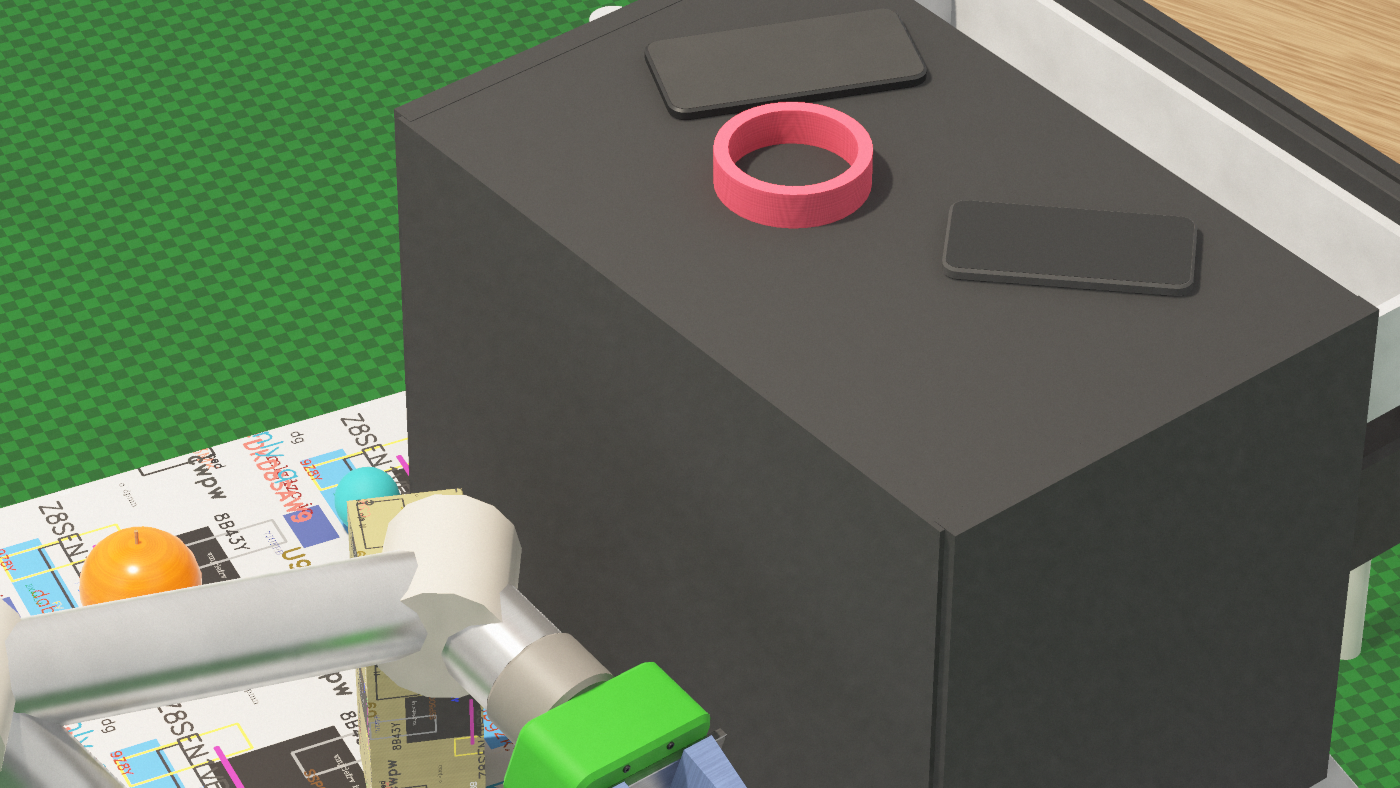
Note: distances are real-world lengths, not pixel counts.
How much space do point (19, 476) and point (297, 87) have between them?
0.63 meters

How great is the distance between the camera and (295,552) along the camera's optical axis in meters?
3.19

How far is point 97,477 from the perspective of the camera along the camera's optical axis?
171.02 inches

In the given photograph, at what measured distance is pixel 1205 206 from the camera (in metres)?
2.89

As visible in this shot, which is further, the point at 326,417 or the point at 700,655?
the point at 326,417

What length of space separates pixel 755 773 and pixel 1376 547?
403mm

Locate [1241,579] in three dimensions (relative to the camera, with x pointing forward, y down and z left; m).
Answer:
(2.857, 0.107, -0.312)

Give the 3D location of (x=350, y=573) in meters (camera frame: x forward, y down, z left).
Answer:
(2.737, 0.099, 0.193)

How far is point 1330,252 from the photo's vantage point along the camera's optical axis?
2982 millimetres

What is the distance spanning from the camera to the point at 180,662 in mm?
2660

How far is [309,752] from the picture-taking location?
9.995 ft

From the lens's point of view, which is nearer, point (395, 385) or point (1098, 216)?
point (1098, 216)

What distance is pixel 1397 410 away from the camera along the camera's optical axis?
3.10 m

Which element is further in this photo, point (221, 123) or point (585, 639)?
point (221, 123)

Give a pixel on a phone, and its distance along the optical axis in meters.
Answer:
[784, 63], 2.984 meters

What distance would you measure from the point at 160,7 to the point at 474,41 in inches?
12.54

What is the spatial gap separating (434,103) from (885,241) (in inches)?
11.74

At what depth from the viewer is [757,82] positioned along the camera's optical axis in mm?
2968
